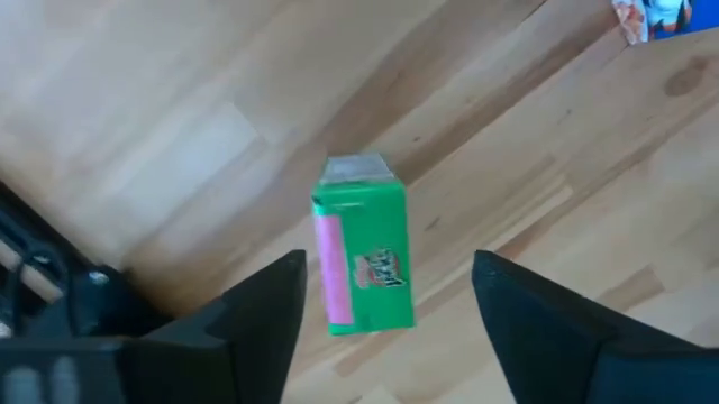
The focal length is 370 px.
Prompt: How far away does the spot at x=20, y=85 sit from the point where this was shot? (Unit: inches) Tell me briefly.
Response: From where the picture was taken, the spot at x=20, y=85 is about 9.9 in away.

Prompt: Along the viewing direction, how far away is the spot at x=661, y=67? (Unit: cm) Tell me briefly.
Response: The spot at x=661, y=67 is at a depth of 26.4 cm.

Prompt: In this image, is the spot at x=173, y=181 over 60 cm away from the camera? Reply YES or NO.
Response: NO.

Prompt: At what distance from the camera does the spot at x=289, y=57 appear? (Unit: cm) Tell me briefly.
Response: From the viewpoint of this photo, the spot at x=289, y=57 is 25.4 cm away.

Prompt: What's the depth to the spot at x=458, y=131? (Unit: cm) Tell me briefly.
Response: From where the picture was taken, the spot at x=458, y=131 is about 27.2 cm away.

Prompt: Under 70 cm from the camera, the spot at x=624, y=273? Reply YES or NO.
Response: YES.

